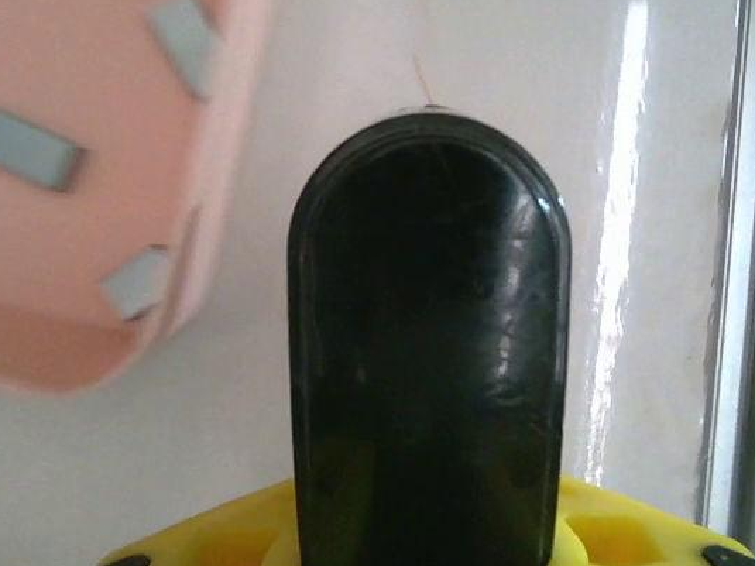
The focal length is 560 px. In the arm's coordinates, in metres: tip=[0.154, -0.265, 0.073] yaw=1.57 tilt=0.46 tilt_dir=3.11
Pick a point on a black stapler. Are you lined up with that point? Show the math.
Black stapler: at (428, 371)
Where the gripper would land: (424, 492)
Gap right in the picture: about 0.000 m
Gap up in the picture: about 0.026 m
Picture right, in the arm's axes = (cos(yaw), sin(yaw)) = (cos(1.57), sin(1.57)) = (0.001, 1.000)
Picture up, in the arm's axes = (-sin(yaw), cos(yaw)) = (-1.000, 0.001)
Move = gap right * picture right + gap up * picture up = 0.000 * (0.001, 1.000) + 0.026 * (-1.000, 0.001) = (-0.026, 0.000) m
New position = tip + move = (0.154, -0.265) + (-0.026, 0.000) = (0.128, -0.265) m
Distance to move = sqrt((-0.026)^2 + 0.000^2) = 0.026 m
Lined up (within 0.02 m)? 0.026 >= 0.02, so no
